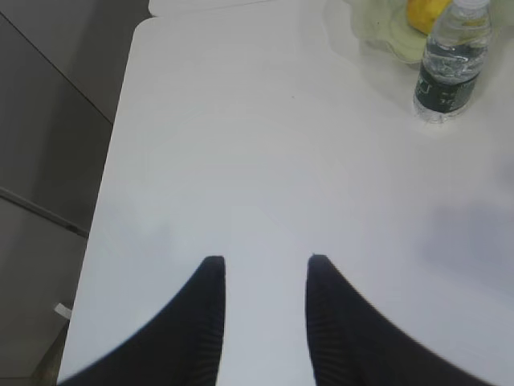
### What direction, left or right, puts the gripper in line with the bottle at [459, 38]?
Right!

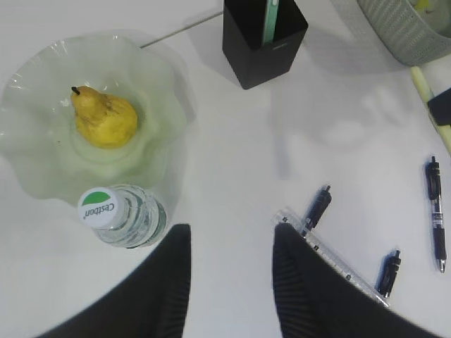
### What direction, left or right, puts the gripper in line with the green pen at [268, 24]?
Right!

